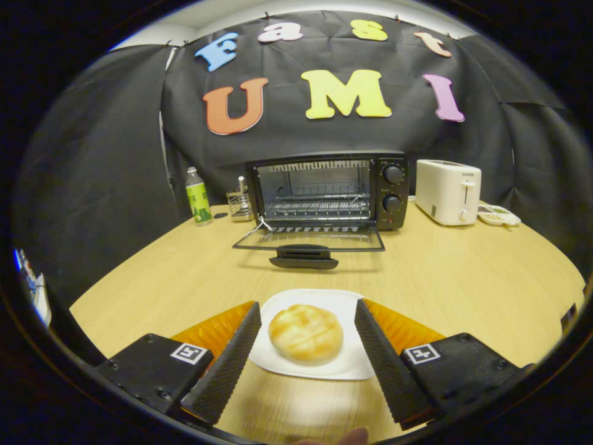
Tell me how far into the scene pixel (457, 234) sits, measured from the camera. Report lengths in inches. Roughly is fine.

13

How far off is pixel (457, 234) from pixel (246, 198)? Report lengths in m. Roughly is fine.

0.54

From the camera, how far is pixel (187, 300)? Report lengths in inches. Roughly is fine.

10

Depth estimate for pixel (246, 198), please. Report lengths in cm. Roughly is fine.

55

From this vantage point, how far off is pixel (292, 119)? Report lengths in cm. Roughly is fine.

70

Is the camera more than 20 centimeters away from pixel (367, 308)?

no

